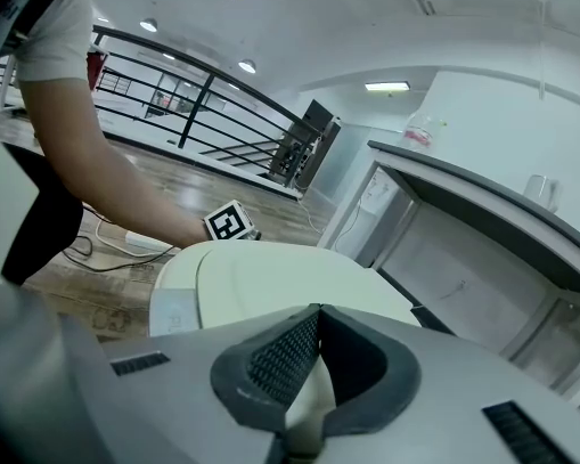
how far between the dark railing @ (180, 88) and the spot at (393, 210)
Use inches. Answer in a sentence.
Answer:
Taking depth into account, the dark railing @ (180, 88) and the spot at (393, 210) are 95.6 in apart.
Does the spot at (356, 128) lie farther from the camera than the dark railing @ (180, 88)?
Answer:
Yep.
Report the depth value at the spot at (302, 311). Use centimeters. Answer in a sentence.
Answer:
The spot at (302, 311) has a depth from the camera of 9.8 cm.
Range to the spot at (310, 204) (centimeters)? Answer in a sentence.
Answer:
The depth of the spot at (310, 204) is 267.8 cm.
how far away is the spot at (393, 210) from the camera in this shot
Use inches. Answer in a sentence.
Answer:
The camera sees the spot at (393, 210) at a depth of 40.5 in.
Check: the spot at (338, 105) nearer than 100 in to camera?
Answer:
Nope.
